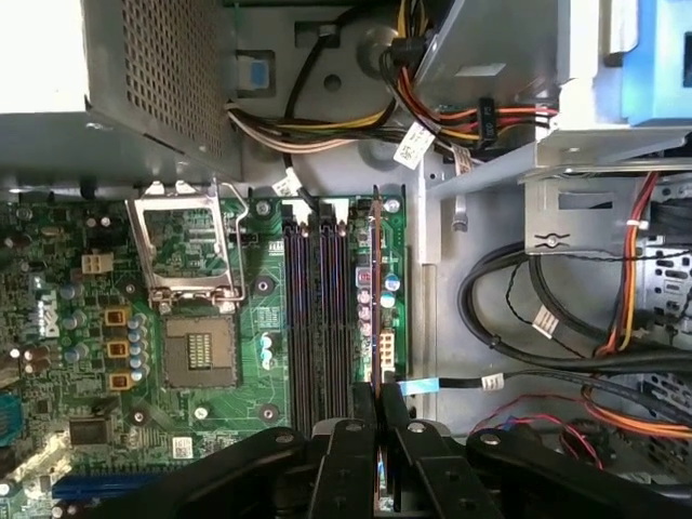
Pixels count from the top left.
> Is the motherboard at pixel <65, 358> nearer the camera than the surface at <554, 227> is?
no
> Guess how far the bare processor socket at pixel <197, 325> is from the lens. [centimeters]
24.2cm
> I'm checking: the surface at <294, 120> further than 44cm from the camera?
no
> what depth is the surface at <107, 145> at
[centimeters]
13.2cm
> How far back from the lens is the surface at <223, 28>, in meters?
0.216m
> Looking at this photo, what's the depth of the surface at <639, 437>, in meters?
0.260m
